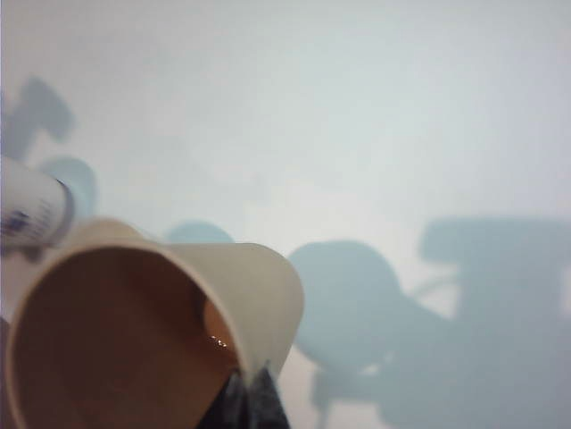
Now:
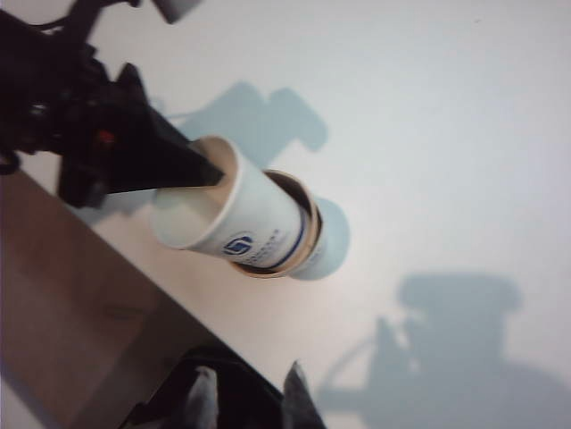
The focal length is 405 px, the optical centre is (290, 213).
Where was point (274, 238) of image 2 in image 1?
moved
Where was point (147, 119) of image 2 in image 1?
moved
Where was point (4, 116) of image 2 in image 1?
moved
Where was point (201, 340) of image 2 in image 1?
hidden
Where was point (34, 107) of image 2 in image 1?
moved
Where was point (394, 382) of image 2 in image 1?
out of view
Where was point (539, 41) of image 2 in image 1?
out of view
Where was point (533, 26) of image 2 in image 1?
out of view
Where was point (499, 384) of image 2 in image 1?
out of view
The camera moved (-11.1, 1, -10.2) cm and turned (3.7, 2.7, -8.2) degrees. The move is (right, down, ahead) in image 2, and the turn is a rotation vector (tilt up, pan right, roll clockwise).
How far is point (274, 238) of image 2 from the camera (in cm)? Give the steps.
Match in image 1: it moved, so can't triangulate
Estimated depth ~ 25.5 cm
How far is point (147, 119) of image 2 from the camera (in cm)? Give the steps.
Match in image 1: it moved, so can't triangulate
Estimated depth ~ 22.9 cm
